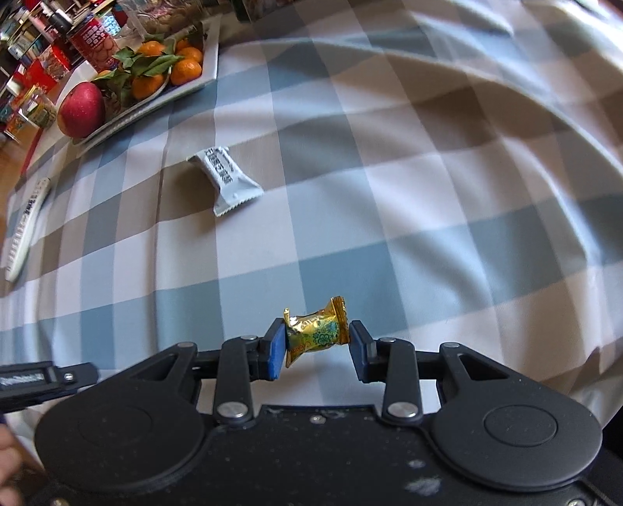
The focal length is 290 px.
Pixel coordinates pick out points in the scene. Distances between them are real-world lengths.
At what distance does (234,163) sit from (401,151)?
0.135 m

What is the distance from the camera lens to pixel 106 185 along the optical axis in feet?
0.899

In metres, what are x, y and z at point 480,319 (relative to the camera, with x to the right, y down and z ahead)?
(0.108, 0.043, 0.170)

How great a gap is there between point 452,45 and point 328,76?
143 mm

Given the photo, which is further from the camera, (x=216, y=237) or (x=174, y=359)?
(x=216, y=237)

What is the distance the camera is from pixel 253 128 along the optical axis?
251 mm

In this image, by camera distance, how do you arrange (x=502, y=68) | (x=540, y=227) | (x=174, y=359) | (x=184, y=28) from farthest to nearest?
(x=184, y=28) > (x=502, y=68) > (x=540, y=227) > (x=174, y=359)

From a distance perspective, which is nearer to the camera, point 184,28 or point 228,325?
point 228,325

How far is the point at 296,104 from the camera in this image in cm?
25.2

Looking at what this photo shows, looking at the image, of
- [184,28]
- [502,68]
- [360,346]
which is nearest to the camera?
[360,346]

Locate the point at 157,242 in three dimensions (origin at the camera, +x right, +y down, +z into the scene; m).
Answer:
(-0.144, -0.012, 0.228)

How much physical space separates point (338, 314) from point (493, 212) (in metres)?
0.145

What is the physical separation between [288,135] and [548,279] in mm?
242

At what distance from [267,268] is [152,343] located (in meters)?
0.119

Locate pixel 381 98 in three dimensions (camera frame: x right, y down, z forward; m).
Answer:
(0.057, -0.146, 0.238)

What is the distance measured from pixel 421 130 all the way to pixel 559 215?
135mm

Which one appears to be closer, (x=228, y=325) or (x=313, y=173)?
(x=228, y=325)

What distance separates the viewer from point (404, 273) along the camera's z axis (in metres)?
0.188

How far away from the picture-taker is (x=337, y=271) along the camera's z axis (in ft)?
0.648

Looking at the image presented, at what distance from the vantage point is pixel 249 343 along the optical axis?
9.8 centimetres

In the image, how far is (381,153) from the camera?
0.220 meters

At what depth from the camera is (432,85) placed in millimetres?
221

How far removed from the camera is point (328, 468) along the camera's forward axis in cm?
4.1
